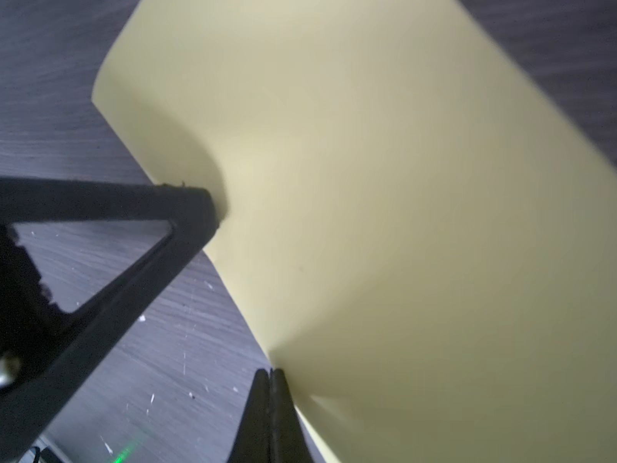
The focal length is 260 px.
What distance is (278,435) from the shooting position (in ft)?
0.214

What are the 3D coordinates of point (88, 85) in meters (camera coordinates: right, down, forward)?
(-0.093, -0.058, 0.099)

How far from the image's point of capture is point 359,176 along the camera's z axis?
0.224 feet

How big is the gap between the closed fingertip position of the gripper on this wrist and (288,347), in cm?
1.2

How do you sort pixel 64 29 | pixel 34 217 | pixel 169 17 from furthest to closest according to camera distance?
pixel 64 29 > pixel 169 17 > pixel 34 217

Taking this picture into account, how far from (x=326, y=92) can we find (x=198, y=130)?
0.045 meters

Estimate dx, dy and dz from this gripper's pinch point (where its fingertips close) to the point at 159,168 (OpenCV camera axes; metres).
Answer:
(-0.046, -0.075, 0.004)

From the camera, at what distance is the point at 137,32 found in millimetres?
82

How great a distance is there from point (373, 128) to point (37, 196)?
81 mm

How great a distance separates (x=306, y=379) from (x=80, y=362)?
0.237 feet

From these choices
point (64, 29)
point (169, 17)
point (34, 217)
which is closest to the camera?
point (34, 217)

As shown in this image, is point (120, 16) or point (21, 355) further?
point (120, 16)

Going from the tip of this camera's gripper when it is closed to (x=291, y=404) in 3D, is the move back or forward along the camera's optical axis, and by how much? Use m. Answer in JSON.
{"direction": "back", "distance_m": 0.018}

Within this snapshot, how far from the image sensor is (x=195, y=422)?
0.138 metres

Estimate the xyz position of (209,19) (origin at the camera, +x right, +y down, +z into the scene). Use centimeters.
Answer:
(-2.8, -5.5, 6.9)

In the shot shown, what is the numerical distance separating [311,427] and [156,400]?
10.9cm

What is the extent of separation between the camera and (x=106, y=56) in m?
0.091

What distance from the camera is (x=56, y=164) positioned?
12.2cm

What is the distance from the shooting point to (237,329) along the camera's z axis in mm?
106

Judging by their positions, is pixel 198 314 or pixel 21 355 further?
pixel 198 314

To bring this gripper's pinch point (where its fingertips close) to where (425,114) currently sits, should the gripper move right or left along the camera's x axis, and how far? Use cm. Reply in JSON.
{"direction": "right", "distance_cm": 3.9}

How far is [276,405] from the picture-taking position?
0.245 feet

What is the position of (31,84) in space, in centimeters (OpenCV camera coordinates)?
(-13.8, -6.9, 11.2)

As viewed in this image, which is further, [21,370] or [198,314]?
[198,314]

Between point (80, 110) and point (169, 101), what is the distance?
0.195 ft

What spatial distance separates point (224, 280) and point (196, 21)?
8.1 centimetres

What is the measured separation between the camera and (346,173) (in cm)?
6.9
